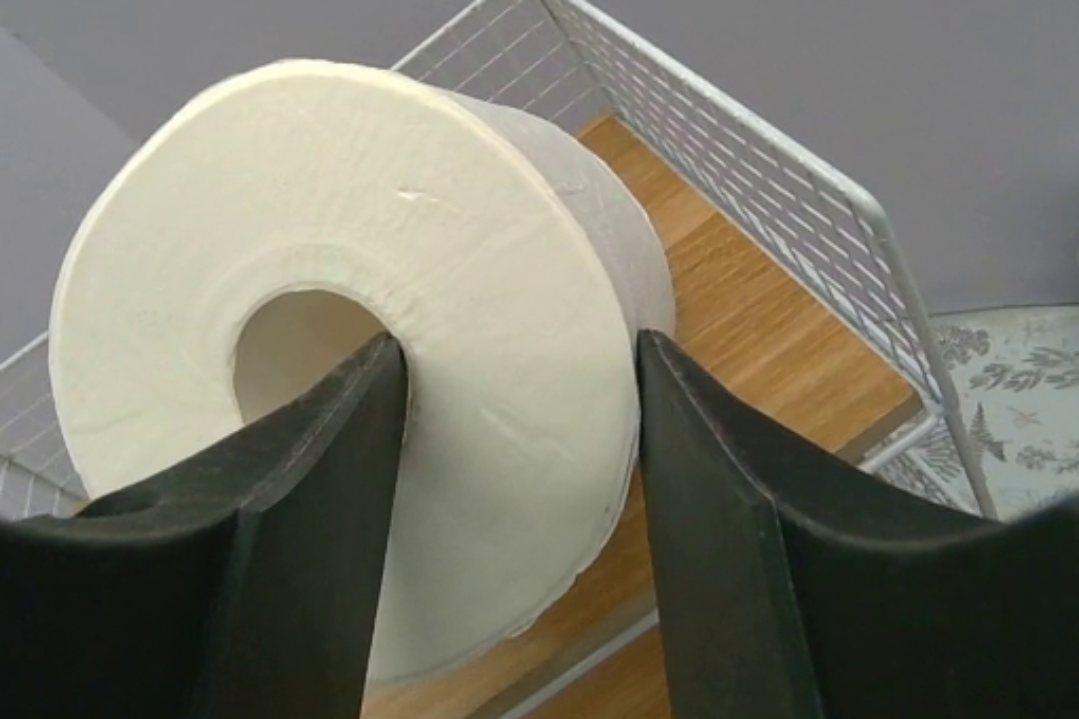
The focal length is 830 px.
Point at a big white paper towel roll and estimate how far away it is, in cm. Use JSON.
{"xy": [318, 206], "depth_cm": 13.7}
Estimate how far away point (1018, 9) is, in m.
0.480
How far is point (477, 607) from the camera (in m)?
0.143
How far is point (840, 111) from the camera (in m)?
0.565
